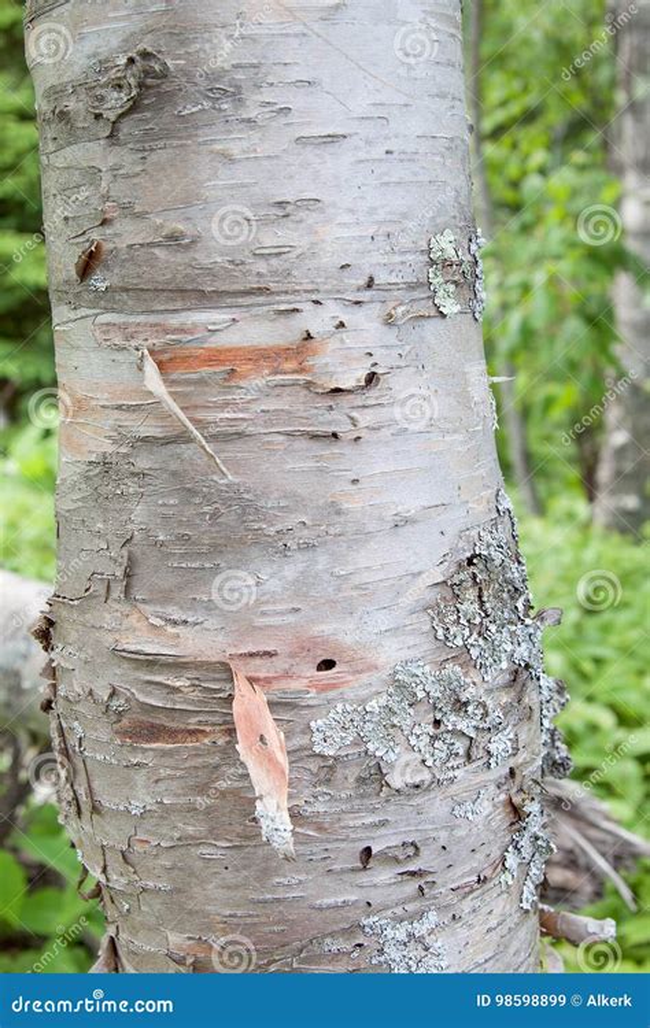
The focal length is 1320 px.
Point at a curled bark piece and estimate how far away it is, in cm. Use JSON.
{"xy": [263, 762], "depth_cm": 67.0}
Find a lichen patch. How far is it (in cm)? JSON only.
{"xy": [414, 723], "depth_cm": 69.2}
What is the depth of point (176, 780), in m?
0.690
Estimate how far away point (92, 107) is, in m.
0.669
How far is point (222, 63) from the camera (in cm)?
64.2
